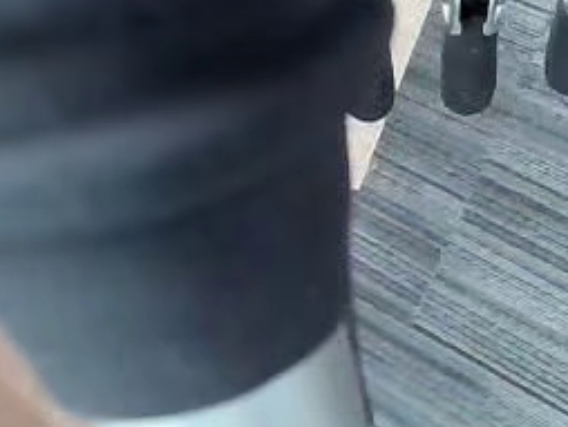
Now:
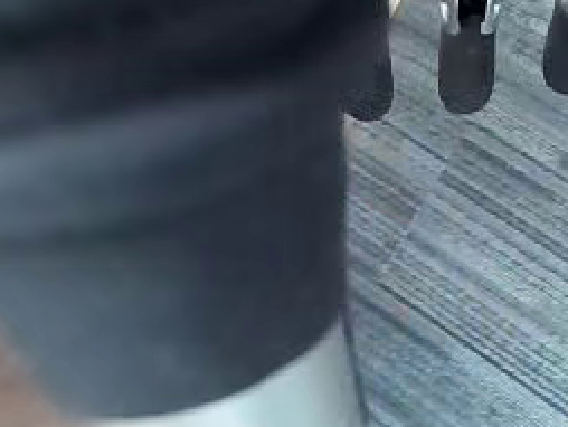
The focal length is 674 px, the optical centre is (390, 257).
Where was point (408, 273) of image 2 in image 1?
[440, 312]
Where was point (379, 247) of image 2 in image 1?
[409, 289]
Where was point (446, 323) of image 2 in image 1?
[482, 358]
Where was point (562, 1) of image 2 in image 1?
on the gripper
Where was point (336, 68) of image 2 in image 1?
on the gripper
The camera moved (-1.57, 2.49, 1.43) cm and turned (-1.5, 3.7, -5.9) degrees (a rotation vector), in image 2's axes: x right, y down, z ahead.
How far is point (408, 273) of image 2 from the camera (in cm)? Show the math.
Same point in image 1: (440, 312)
Lens distortion: small
Corrected for the turn = (440, 312) rotated by (1.5, -3.7, 5.9) degrees = (391, 297)
Disparity in y = 297 − 273 = 24 px
Pixels from centre = 297 − 257 = 40 px
Depth = (focal length × move down − pixels from centre × move ahead) ÷ disparity = (674 × 2.49 − 40 × 1.43) ÷ 24 = (1678.26 − 57.2) ÷ 24 = 1621.06 ÷ 24 = 67.5 cm
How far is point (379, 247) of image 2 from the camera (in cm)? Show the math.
Same point in image 1: (409, 289)
Lens distortion: small
Corrected for the turn = (409, 289) rotated by (1.5, -3.7, 5.9) degrees = (363, 271)
Disparity in y = 271 − 247 = 24 px
Pixels from centre = 271 − 257 = 14 px
Depth = (focal length × move down − pixels from centre × move ahead) ÷ disparity = (674 × 2.49 − 14 × 1.43) ÷ 24 = (1678.26 − 20.02) ÷ 24 = 1658.24 ÷ 24 = 69.1 cm
